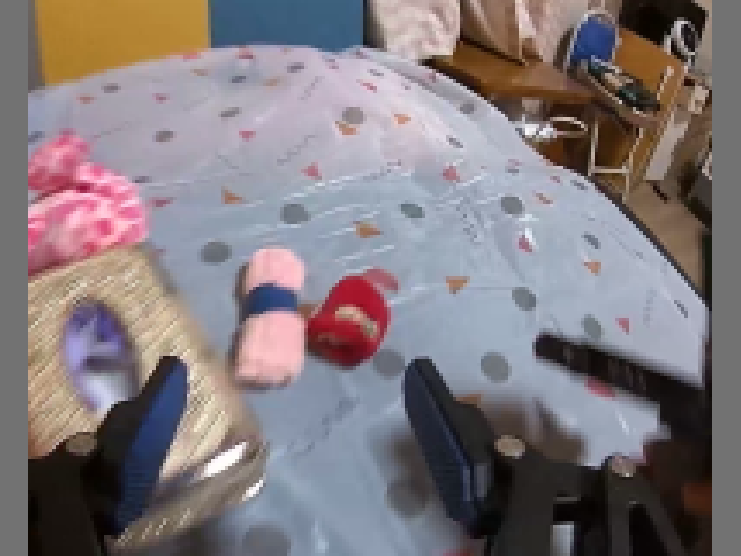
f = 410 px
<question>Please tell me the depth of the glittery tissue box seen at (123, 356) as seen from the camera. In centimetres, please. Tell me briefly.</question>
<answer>It's 18.0cm away.</answer>
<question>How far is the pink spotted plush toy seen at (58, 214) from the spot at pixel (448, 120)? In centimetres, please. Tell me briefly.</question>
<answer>That's roughly 60.5cm.</answer>
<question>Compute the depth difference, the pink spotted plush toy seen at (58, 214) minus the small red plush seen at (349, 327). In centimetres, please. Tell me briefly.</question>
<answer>Close to -11.1cm.</answer>
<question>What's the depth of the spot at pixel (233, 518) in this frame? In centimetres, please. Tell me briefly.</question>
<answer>Roughly 22.5cm from the viewpoint.</answer>
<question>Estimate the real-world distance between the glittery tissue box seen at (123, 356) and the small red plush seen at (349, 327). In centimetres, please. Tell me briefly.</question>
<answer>They're about 17.2cm apart.</answer>
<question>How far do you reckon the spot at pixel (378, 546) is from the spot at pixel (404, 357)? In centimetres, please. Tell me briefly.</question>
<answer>Approximately 16.0cm.</answer>
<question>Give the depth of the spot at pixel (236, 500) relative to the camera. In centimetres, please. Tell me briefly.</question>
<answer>It's 20.1cm away.</answer>
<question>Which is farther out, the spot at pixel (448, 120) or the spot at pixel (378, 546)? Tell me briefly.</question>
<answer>The spot at pixel (448, 120).</answer>
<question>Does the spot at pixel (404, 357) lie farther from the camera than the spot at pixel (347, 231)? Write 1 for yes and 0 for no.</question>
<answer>0</answer>
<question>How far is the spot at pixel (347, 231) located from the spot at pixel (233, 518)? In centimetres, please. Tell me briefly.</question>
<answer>It's about 30.1cm.</answer>
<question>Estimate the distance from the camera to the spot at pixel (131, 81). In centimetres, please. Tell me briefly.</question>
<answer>Looks like 56.5cm.</answer>
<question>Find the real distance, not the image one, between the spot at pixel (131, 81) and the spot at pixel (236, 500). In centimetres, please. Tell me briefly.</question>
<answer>Roughly 68.5cm.</answer>
